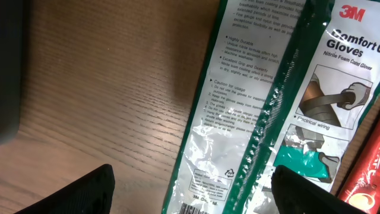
How far is the plastic glove packet at (249, 136) from the end effector fingertips? Tell me briefly.
Distance is 7.8 centimeters.

